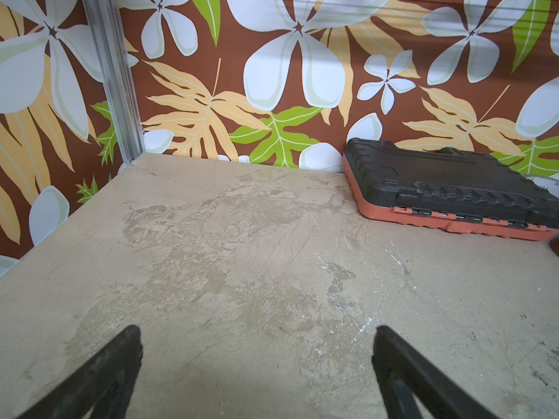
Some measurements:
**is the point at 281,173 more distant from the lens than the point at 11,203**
Yes

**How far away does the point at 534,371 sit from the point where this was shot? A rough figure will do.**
Approximately 225mm

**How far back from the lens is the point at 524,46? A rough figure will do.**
Approximately 414mm

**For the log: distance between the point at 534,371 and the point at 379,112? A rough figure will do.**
Approximately 386mm

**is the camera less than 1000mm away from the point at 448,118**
Yes

